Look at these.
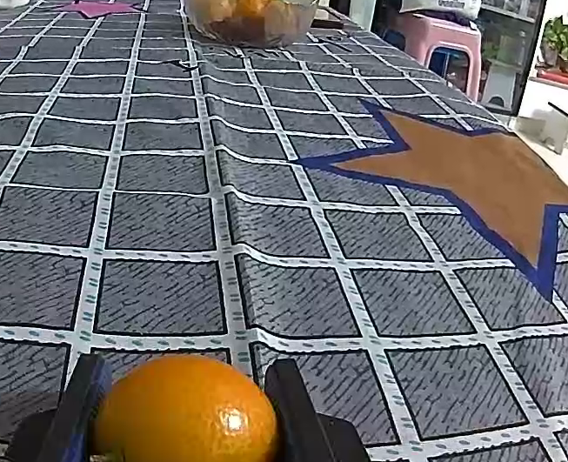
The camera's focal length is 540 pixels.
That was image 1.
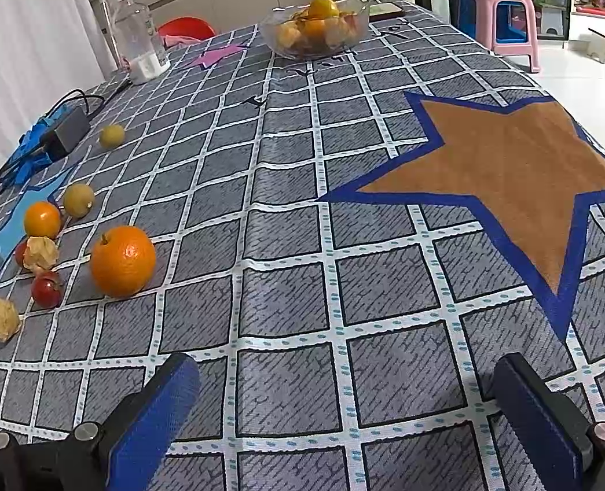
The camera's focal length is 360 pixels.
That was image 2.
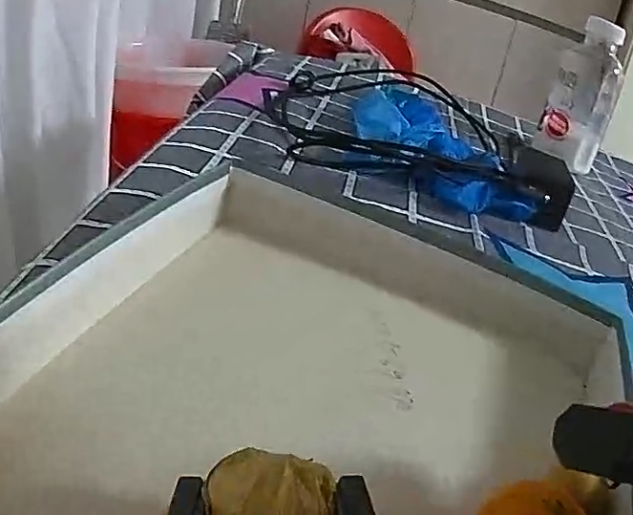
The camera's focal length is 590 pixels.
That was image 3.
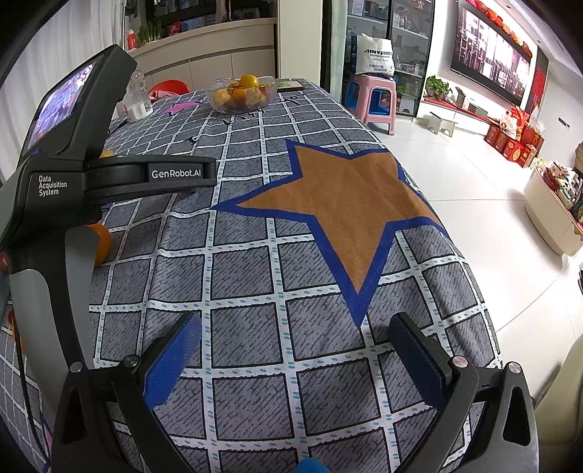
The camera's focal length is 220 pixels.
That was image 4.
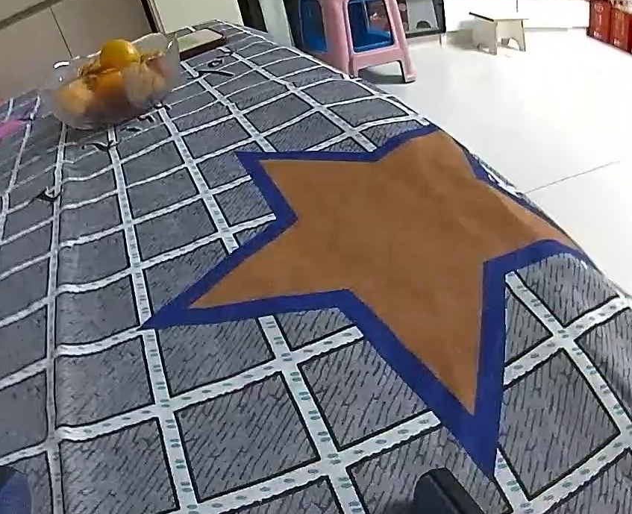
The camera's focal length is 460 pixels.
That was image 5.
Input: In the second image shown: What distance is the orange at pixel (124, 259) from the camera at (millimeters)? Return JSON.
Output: {"result_mm": 159}
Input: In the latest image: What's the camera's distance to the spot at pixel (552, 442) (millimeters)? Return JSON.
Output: {"result_mm": 115}
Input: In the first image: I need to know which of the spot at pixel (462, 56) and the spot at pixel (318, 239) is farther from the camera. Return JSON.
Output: {"result": "spot at pixel (462, 56)"}
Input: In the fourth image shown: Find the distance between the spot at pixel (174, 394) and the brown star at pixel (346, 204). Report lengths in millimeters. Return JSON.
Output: {"result_mm": 168}
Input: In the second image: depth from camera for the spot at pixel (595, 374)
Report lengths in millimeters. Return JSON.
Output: {"result_mm": 87}
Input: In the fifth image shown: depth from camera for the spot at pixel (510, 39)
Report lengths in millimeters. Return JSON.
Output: {"result_mm": 2056}
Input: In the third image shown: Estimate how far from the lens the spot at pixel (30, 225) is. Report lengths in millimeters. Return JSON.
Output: {"result_mm": 788}
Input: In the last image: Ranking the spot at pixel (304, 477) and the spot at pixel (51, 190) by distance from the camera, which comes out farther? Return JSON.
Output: {"result": "spot at pixel (51, 190)"}
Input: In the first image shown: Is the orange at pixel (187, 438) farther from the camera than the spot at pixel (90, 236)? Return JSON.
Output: {"result": false}
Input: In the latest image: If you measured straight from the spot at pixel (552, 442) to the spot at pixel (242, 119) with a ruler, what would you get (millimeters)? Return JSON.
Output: {"result_mm": 254}
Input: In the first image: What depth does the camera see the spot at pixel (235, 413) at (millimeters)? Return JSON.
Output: {"result_mm": 92}
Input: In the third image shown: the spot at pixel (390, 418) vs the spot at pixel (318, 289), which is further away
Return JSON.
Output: {"result": "spot at pixel (318, 289)"}
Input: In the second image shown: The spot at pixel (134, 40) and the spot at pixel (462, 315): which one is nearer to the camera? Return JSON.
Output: {"result": "spot at pixel (462, 315)"}
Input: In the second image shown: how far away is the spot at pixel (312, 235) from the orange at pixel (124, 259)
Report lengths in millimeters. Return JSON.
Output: {"result_mm": 93}
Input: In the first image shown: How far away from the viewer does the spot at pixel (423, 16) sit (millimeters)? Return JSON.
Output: {"result_mm": 1655}
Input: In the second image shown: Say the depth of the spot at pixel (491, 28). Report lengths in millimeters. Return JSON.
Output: {"result_mm": 1228}
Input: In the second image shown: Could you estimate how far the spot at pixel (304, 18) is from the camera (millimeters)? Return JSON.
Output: {"result_mm": 356}
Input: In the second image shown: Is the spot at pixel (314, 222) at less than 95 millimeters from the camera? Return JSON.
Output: {"result": false}
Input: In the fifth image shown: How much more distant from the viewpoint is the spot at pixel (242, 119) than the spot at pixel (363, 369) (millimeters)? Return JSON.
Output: {"result_mm": 148}
